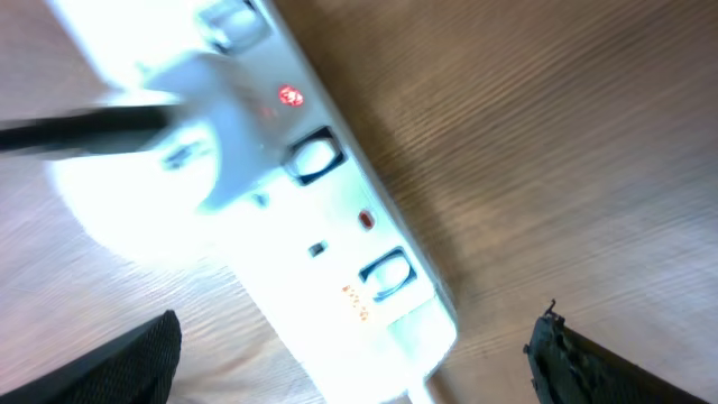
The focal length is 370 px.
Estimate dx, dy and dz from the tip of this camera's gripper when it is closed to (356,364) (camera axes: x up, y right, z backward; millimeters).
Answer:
(-33, 1, -56)

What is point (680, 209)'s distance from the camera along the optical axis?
136mm

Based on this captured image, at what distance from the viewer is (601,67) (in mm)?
129

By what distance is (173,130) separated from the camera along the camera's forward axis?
0.334 feet

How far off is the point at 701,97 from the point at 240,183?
15.9 centimetres

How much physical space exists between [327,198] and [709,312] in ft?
0.52

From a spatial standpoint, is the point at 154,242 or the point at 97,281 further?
the point at 97,281

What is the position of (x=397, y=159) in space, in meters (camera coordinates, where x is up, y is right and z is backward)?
(0.017, 0.018, -0.151)

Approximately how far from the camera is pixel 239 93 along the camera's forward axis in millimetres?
105

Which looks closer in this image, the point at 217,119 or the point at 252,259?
the point at 217,119

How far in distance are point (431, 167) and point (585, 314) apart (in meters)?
0.09

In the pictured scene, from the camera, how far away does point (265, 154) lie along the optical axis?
111 mm

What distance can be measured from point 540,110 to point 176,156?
12.7 cm

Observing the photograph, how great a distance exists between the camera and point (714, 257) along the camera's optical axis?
0.452ft

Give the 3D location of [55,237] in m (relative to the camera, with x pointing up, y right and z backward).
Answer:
(-0.020, -0.164, -0.197)

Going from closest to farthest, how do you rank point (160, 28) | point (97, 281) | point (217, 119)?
point (217, 119) < point (160, 28) < point (97, 281)

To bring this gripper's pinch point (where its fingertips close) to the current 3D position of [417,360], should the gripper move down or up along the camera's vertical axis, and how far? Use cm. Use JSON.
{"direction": "down", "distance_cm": 3.0}

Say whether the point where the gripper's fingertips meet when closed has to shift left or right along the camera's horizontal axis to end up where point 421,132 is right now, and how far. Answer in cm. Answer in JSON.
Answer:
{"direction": "right", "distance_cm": 2.7}

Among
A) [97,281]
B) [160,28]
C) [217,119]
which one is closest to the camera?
[217,119]

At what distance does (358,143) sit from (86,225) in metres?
0.15

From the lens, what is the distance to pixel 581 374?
0.07 meters

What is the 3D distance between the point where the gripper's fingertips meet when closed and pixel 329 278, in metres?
0.05

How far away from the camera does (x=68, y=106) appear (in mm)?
175

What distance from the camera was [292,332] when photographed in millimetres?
153

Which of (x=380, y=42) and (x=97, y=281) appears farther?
(x=97, y=281)

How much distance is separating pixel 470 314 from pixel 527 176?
6.6 centimetres

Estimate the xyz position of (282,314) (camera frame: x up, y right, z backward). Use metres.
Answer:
(-0.047, -0.031, -0.152)
